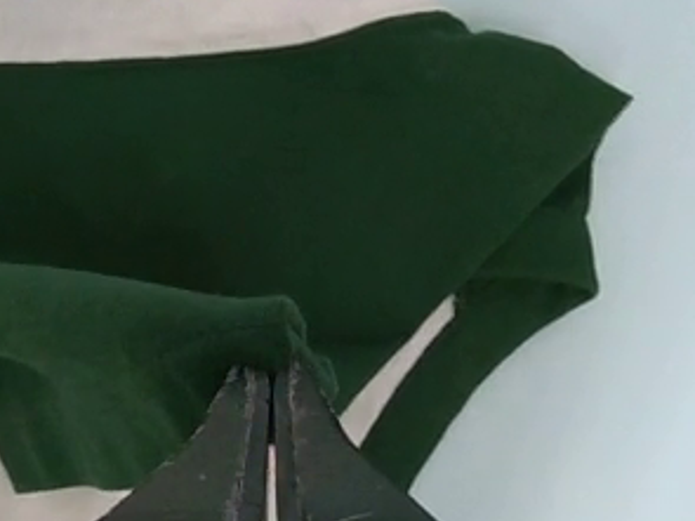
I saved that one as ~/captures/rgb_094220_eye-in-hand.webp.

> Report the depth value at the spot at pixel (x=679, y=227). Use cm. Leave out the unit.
36.1
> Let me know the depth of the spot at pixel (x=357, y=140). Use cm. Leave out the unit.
31.5
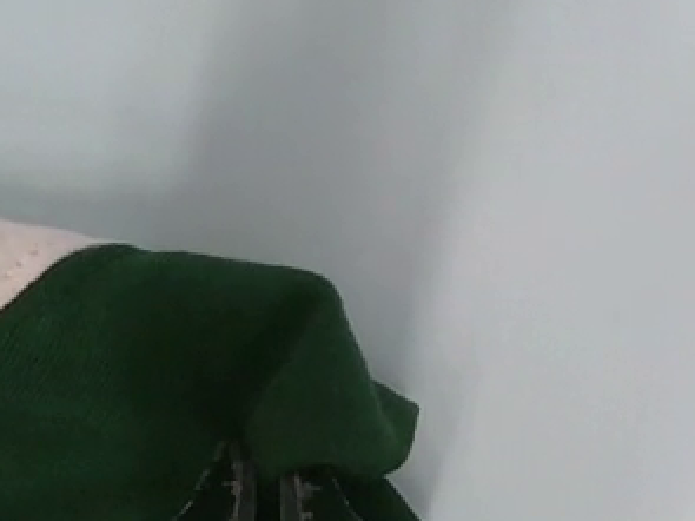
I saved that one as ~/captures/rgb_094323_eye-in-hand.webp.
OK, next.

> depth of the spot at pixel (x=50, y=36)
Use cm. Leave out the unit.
15.4
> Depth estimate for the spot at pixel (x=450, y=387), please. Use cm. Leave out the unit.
18.0
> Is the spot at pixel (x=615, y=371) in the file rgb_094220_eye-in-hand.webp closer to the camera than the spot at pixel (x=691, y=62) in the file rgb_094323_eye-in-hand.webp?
No.
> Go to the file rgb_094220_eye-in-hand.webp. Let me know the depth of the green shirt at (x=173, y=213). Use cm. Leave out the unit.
29.8
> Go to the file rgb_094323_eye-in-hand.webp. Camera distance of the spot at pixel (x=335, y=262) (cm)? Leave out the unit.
17.0
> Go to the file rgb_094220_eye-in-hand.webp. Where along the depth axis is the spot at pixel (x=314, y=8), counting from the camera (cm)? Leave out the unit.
32.3
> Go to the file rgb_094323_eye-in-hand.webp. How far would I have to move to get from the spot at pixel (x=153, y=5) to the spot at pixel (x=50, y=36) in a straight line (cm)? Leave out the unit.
1.8
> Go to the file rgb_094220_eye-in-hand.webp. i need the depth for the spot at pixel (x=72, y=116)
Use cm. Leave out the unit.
29.0
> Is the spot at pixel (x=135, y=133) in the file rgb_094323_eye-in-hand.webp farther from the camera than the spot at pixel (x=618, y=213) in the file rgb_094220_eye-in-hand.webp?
No.
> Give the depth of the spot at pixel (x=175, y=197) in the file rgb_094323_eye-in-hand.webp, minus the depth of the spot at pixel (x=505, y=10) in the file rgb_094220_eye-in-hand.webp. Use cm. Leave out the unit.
-18.3
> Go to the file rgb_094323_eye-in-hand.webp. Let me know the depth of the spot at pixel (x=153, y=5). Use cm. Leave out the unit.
15.7
